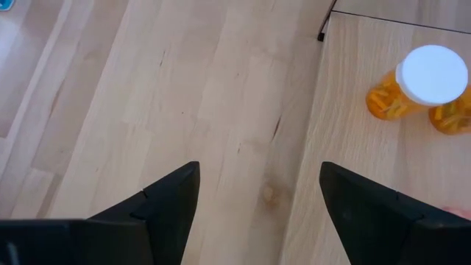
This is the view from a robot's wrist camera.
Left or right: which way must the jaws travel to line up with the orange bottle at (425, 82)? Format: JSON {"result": "right"}
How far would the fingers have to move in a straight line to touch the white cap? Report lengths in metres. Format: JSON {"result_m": 0.161}
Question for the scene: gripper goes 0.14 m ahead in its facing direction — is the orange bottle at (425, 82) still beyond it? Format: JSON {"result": false}
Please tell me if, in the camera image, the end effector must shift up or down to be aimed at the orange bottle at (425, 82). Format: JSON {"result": "up"}
